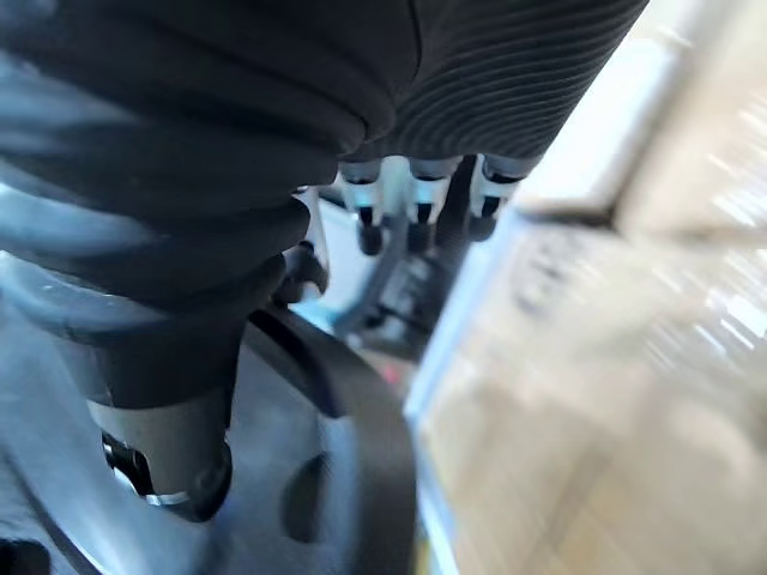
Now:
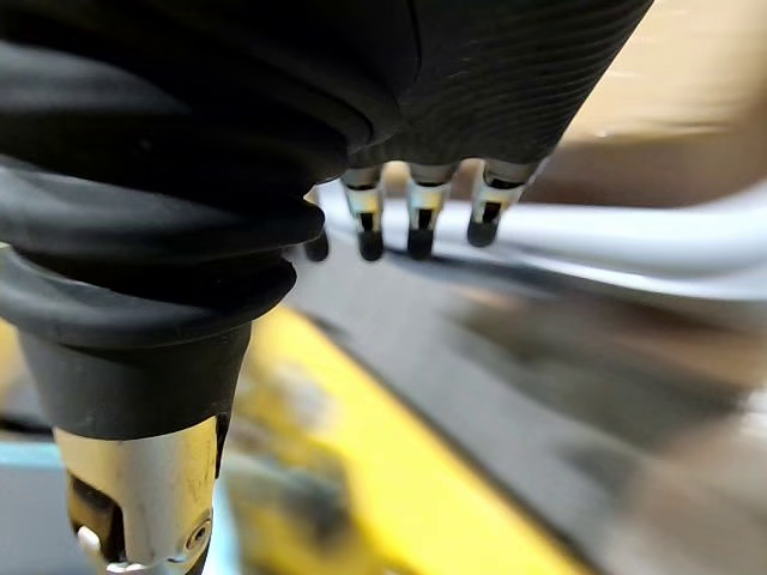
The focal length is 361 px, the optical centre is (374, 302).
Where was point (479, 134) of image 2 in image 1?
on the gripper
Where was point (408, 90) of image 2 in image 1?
on the gripper
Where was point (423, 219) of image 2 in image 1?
on the gripper
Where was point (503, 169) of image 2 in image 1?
on the gripper
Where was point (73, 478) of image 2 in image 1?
on the gripper
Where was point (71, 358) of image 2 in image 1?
on the gripper
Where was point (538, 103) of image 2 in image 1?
on the gripper
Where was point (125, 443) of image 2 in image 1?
on the gripper
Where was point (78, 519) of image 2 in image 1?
on the gripper
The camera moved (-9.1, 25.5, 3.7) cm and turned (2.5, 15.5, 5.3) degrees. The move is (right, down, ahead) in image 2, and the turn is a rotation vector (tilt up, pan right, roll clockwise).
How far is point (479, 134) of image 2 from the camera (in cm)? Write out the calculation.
In image 1: it moves with the camera, so can't triangulate
Estimated depth ≈ 9.0 cm
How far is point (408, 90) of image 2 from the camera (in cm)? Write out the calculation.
In image 1: it moves with the camera, so can't triangulate
Estimated depth ≈ 7.0 cm
